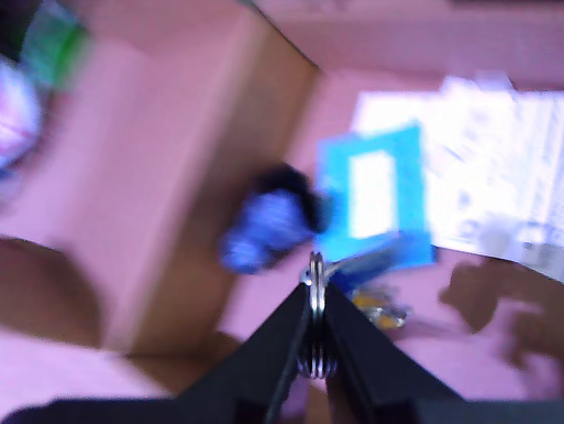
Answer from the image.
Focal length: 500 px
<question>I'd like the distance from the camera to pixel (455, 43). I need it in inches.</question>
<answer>I'd say 8.6 inches.</answer>
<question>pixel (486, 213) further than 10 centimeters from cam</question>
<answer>yes</answer>
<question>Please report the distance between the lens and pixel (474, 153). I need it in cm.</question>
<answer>Roughly 24.2 centimeters.</answer>
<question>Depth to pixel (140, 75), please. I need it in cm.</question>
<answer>Around 35.8 centimeters.</answer>
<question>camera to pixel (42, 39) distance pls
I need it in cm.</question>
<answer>Estimated at 44.8 centimeters.</answer>
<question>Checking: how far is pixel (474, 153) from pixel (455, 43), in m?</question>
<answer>Just about 0.055 meters.</answer>
